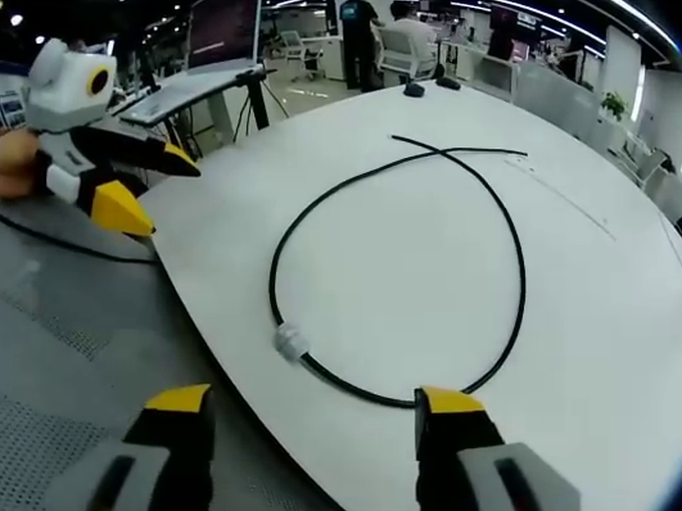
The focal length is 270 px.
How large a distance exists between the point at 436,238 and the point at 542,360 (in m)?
0.186

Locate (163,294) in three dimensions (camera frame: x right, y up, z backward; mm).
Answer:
(-209, -45, -269)

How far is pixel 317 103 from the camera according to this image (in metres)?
2.853

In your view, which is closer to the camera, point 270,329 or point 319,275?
point 270,329

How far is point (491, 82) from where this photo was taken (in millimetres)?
1559

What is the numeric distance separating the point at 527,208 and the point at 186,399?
1.512 feet

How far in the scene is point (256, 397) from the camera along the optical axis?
0.194 m

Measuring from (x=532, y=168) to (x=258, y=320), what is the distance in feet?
1.861

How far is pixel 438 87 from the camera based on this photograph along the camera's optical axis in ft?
2.664

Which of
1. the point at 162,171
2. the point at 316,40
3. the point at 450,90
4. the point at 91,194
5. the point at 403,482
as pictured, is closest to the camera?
the point at 91,194

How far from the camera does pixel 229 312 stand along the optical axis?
9.80 inches

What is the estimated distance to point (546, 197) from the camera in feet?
1.219

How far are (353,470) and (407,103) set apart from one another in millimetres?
783

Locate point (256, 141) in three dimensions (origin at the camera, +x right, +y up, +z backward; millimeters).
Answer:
(-169, 236, -503)

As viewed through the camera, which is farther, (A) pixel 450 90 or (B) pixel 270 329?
(A) pixel 450 90

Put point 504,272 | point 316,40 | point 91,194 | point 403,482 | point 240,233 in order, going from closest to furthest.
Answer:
point 91,194 < point 403,482 < point 504,272 < point 240,233 < point 316,40

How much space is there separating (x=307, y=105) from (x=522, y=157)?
9.562 ft

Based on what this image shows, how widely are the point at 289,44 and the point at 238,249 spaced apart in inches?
185.88

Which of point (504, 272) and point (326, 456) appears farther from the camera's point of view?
point (504, 272)

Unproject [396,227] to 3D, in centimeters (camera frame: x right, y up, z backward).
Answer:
(6.7, 3.3, -32.0)

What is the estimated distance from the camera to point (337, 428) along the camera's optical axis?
0.583 feet

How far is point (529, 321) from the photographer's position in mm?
228

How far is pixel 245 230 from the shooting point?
0.326m
